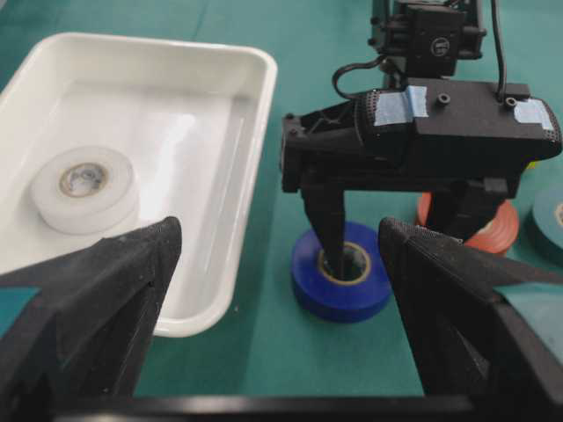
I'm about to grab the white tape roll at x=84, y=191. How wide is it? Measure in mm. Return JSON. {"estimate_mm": 75}
